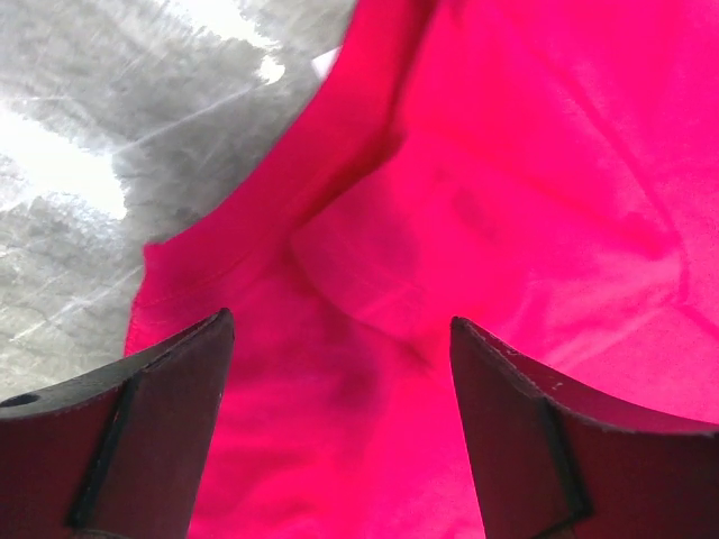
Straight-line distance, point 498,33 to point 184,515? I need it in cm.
approx 17.3 cm
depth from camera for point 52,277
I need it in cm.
Around 14.6 cm.
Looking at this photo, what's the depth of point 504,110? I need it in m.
The camera is 0.159 m from point 504,110.
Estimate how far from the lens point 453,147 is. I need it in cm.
Around 16.1 cm.
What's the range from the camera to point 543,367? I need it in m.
I'd estimate 0.098 m.
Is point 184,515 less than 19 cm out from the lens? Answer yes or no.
yes
